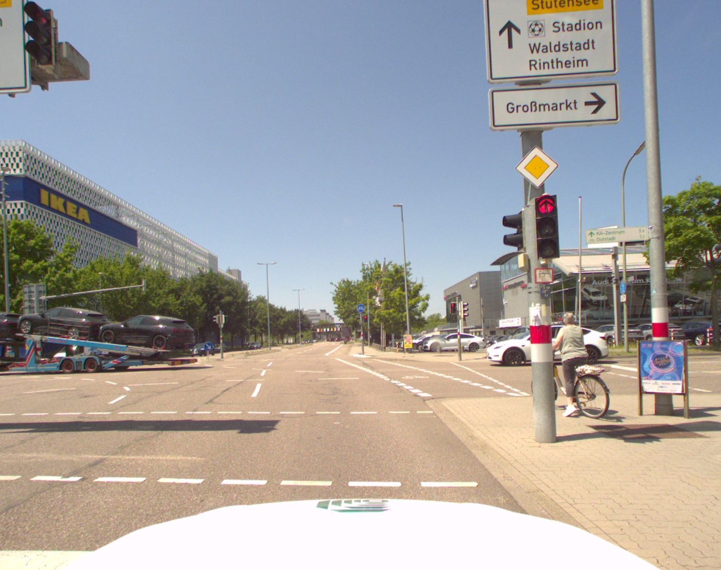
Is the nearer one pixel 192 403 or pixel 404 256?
pixel 192 403

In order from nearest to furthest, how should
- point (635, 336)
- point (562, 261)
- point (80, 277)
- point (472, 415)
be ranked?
point (472, 415), point (635, 336), point (562, 261), point (80, 277)

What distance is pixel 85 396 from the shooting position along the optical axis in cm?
1163

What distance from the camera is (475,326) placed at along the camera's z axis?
241 feet

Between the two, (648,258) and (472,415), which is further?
(648,258)

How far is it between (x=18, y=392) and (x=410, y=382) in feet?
40.0

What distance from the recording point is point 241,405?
9091 millimetres

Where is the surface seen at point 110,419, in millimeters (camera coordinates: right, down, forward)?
(-4615, 2448, 7815)

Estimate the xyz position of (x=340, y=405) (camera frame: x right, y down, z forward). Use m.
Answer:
(-0.41, 2.52, 9.13)

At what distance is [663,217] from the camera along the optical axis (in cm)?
2316

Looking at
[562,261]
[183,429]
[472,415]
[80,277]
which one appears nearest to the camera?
[183,429]

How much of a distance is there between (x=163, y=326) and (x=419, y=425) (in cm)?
1776

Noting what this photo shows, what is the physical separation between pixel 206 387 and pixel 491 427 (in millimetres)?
8930

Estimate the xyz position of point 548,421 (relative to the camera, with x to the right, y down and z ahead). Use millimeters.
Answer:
(3033, 2181, 7013)

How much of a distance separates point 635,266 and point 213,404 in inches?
1801

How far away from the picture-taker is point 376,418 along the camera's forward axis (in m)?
7.71

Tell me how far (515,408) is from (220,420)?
544 cm

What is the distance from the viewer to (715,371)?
13.8 m

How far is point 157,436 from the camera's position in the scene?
20.8 ft

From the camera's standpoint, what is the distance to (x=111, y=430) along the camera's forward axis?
22.4ft

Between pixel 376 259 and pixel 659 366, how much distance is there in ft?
170

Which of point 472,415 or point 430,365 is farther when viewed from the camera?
point 430,365

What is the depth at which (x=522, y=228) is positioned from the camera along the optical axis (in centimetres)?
644
